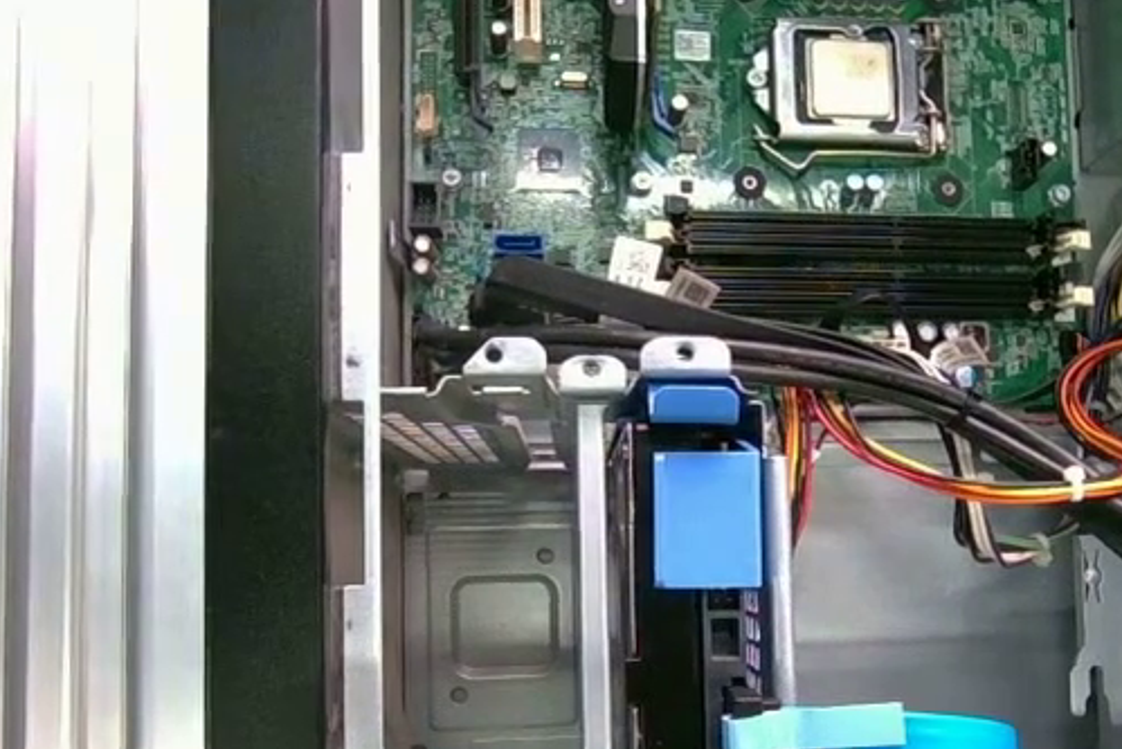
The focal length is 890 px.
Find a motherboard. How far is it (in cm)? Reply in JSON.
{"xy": [824, 140], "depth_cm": 32.4}
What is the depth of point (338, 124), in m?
0.157
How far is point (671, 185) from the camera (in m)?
0.320
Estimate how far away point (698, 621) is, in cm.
17.4
